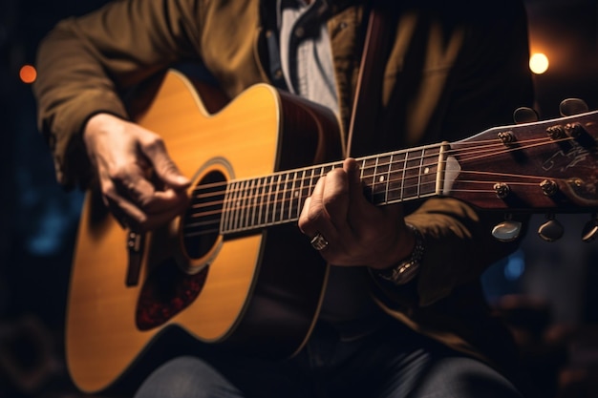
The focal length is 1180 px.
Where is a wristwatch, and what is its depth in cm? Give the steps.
Pixel: (405, 264)
Opposite edges: (392, 282), (422, 236)
Size in pixels = √((422 − 392)² + (282 − 236)²) = 55 px
Actual size ≈ 8.1 cm
Distance = focal length × actual size / size in pixels = 1180 × 8.1 / 55 = 173.8 cm
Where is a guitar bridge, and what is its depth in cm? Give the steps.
Pixel: (135, 257)
Opposite edges: (132, 285), (137, 232)
Size in pixels = √((137 − 132)² + (285 − 232)²) = 53 px
Actual size ≈ 9.6 cm
Distance = focal length × actual size / size in pixels = 1180 × 9.6 / 53 = 213.7 cm
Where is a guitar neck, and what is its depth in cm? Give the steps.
Pixel: (302, 184)
Opposite edges: (224, 209), (443, 163)
Size in pixels = √((443 − 224)² + (209 − 163)²) = 224 px
Actual size ≈ 33.9 cm
Distance = focal length × actual size / size in pixels = 1180 × 33.9 / 224 = 178.6 cm
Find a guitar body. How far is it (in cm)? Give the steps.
Pixel: (206, 269)
Opposite edges: (100, 389), (301, 100)
Size in pixels = √((301 − 100)² + (389 − 100)²) = 352 px
Actual size ≈ 59.0 cm
Distance = focal length × actual size / size in pixels = 1180 × 59.0 / 352 = 197.8 cm
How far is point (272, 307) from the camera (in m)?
1.855
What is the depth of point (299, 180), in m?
1.790
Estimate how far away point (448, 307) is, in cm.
183.7
